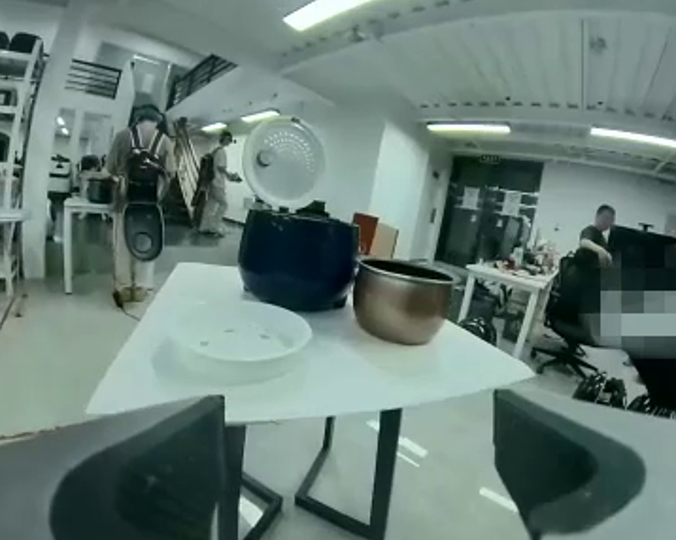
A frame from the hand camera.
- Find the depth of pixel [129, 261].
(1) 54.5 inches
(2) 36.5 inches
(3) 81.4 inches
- (3) 81.4 inches
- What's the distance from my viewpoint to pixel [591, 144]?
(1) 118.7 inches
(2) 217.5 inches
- (1) 118.7 inches
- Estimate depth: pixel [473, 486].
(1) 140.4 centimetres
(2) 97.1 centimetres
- (2) 97.1 centimetres
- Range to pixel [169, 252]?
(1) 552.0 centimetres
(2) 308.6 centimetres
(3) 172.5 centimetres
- (2) 308.6 centimetres
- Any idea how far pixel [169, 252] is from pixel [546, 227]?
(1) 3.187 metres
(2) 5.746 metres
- (2) 5.746 metres
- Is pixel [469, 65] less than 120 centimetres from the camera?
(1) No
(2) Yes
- (1) No
